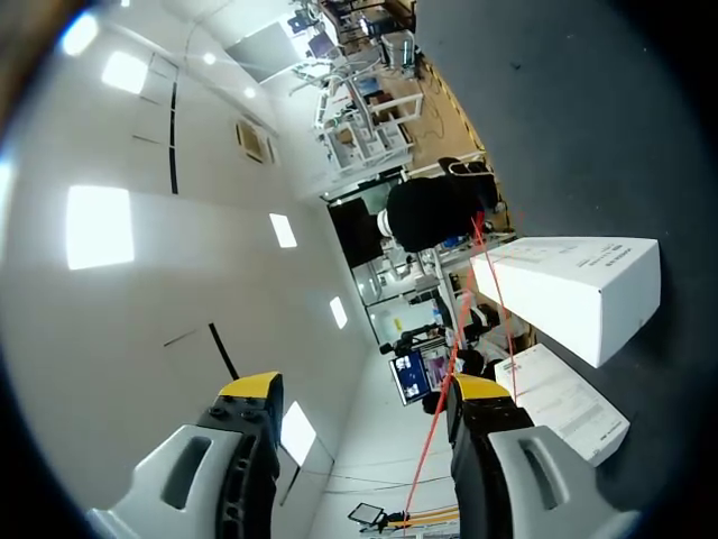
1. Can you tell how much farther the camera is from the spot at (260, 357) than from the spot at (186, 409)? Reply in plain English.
1.09 m more distance.
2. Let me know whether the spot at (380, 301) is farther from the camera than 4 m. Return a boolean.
true
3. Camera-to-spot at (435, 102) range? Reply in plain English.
Depth: 1.96 m.
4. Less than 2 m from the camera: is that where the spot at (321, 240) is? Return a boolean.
false
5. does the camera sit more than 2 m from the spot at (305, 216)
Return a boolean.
true
